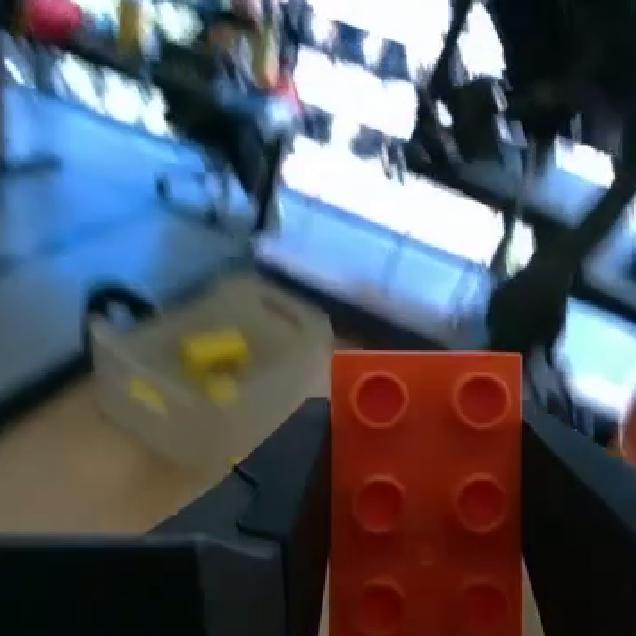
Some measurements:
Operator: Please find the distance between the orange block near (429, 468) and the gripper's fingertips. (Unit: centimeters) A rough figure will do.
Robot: 2cm
